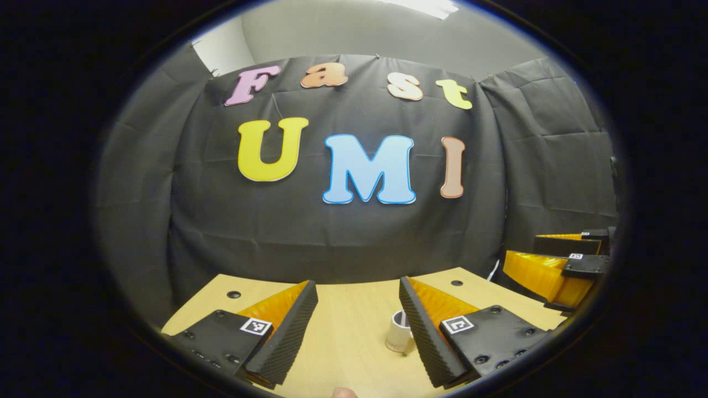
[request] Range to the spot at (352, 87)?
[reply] Approx. 21.5 inches.
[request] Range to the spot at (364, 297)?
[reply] Approx. 20.6 inches.
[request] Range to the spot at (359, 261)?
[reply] Approx. 23.3 inches.
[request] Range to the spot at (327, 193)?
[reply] Approx. 21.6 inches.
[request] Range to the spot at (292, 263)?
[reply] Approx. 22.3 inches.
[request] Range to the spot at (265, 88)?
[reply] Approx. 19.8 inches.
